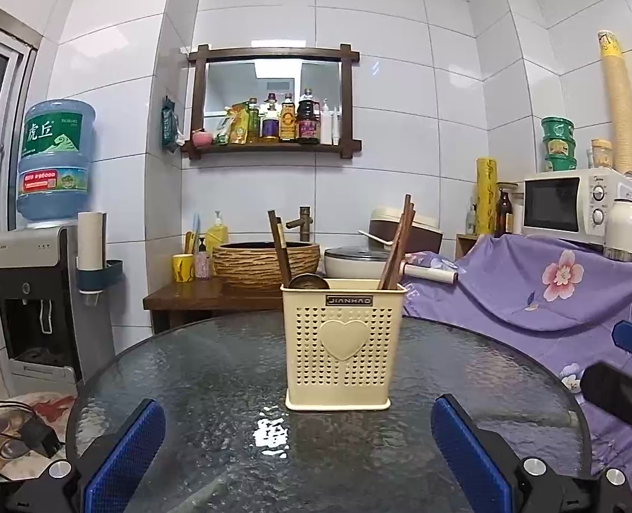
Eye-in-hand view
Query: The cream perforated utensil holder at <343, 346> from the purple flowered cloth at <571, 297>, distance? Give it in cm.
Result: Roughly 77.8 centimetres in a straight line.
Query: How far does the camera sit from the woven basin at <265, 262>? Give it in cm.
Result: 102.5 centimetres.
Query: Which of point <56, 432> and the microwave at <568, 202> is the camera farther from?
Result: The microwave at <568, 202>, it's more distant.
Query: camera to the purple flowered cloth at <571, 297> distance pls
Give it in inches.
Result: It's 28.8 inches away.
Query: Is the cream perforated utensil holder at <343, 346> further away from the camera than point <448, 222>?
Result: No.
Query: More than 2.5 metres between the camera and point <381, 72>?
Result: No.
